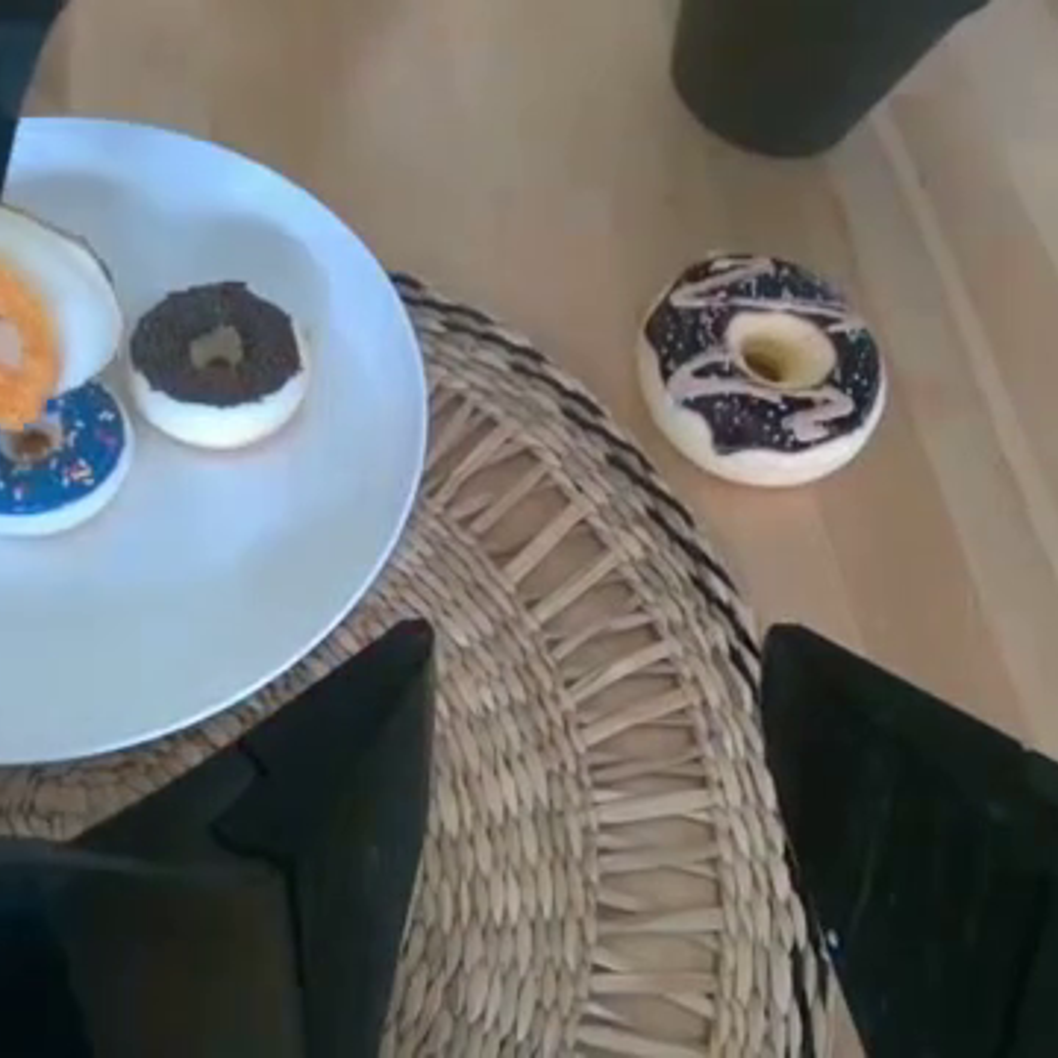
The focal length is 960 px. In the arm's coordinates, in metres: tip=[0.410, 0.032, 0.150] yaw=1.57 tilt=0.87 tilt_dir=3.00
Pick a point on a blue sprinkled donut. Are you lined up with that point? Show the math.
Blue sprinkled donut: at (30, 471)
Where the gripper would land, going straight down: (459, 889)
Error right in the picture ≈ -0.116 m
Error up in the picture ≈ 0.093 m
Picture right, in the arm's axes = (cos(yaw), sin(yaw)) = (cos(1.57), sin(1.57)) = (0.001, 1.000)
Picture up, in the arm's axes = (-sin(yaw), cos(yaw)) = (-1.000, 0.001)
Move = error right * picture right + error up * picture up = -0.116 * (0.001, 1.000) + 0.093 * (-1.000, 0.001) = (-0.093, -0.116) m
Target = tip + move = (0.410, 0.032) + (-0.093, -0.116) = (0.317, -0.084) m
Length of the move = sqrt((-0.093)^2 + (-0.116)^2) = 0.149 m
Lined up (within 0.02 m)? 0.149 >= 0.02, so no
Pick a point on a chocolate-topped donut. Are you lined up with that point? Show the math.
Chocolate-topped donut: at (762, 362)
Where the gripper would land, going straight down: (459, 889)
Error right in the picture ≈ 0.091 m
Error up in the picture ≈ 0.160 m
Picture right, in the arm's axes = (cos(yaw), sin(yaw)) = (cos(1.57), sin(1.57)) = (0.001, 1.000)
Picture up, in the arm's axes = (-sin(yaw), cos(yaw)) = (-1.000, 0.001)
Move = error right * picture right + error up * picture up = 0.091 * (0.001, 1.000) + 0.160 * (-1.000, 0.001) = (-0.160, 0.091) m
Target = tip + move = (0.410, 0.032) + (-0.160, 0.091) = (0.250, 0.123) m
Length of the move = sqrt((-0.160)^2 + 0.091^2) = 0.184 m
Lined up (within 0.02 m)? 0.184 >= 0.02, so no
